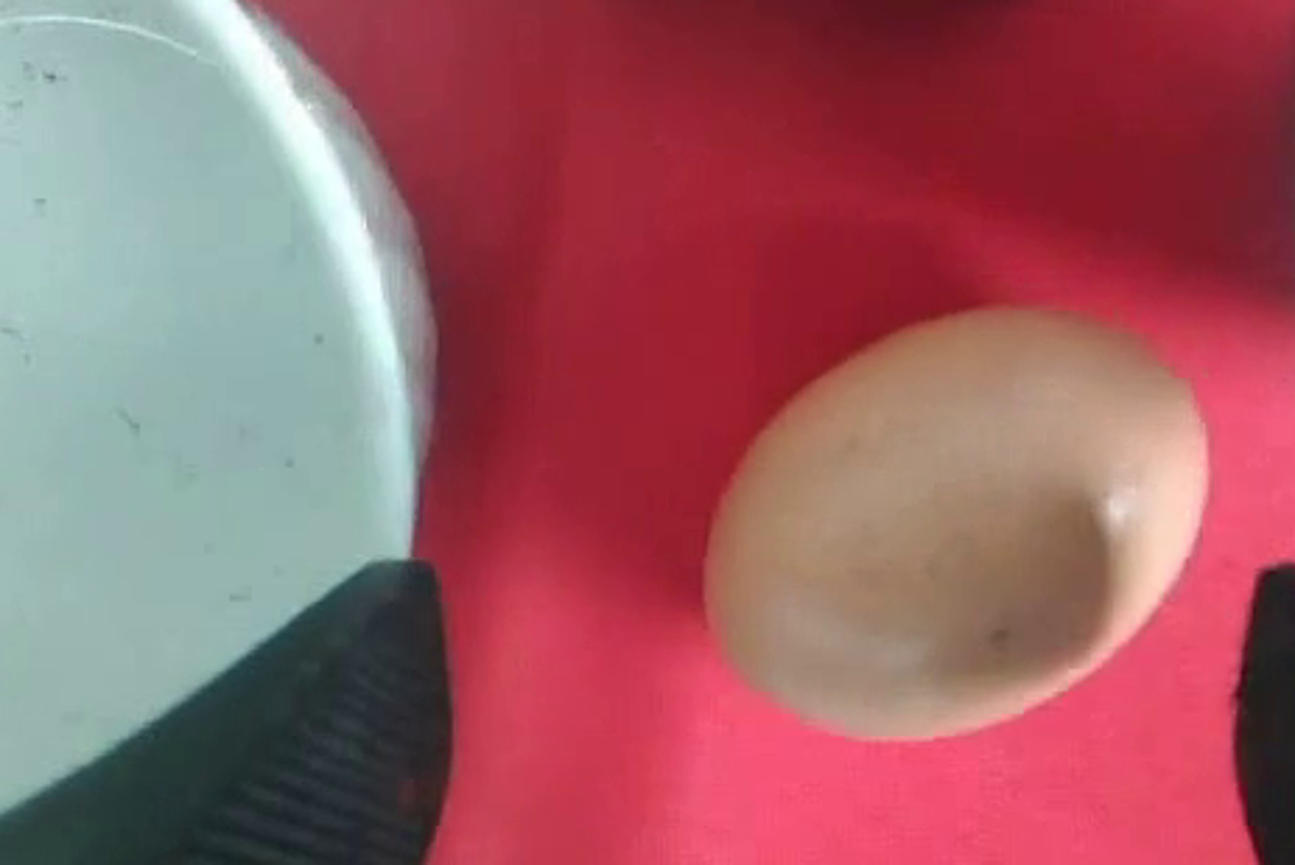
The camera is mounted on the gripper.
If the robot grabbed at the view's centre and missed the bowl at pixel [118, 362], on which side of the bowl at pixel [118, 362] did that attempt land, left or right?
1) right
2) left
1)
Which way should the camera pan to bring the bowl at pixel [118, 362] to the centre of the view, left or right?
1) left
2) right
1)
